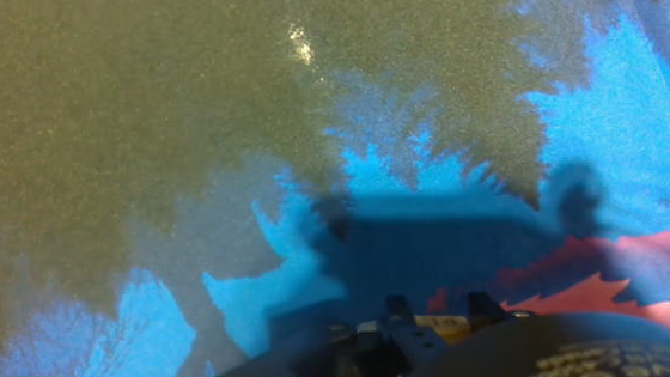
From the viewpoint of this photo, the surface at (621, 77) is 24.3 centimeters away.
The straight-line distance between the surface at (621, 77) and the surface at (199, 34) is 18.9 centimeters.
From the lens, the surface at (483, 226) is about 24.8 centimeters away.
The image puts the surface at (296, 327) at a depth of 24.8 centimeters.
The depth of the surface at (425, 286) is 24.9 centimeters.
